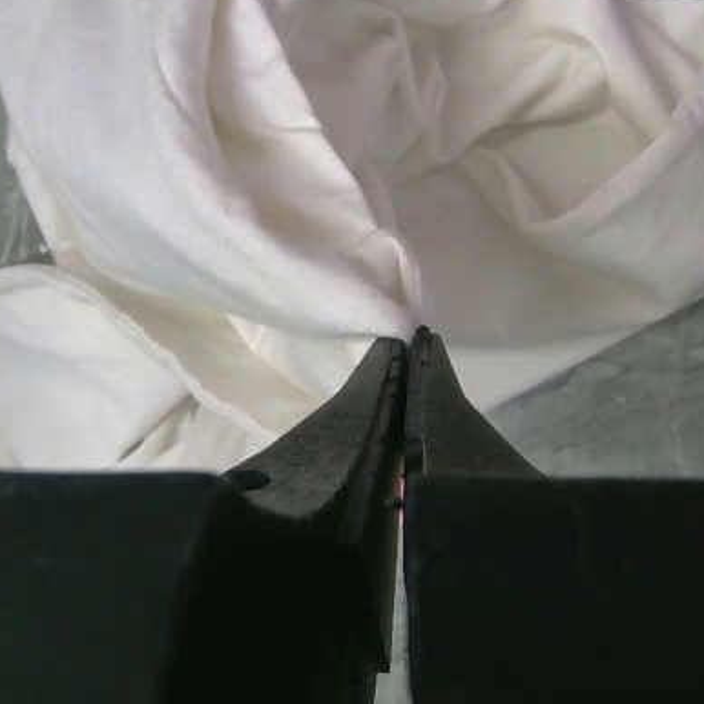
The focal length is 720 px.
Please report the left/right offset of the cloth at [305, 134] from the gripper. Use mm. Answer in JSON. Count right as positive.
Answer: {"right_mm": -25}
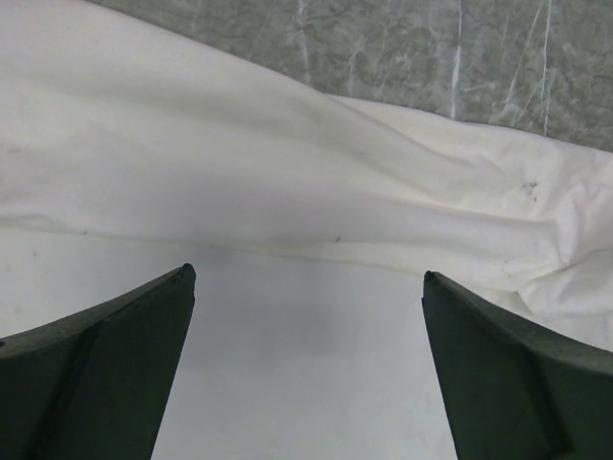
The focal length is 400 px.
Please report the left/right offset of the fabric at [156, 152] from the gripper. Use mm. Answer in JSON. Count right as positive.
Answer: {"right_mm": -91}
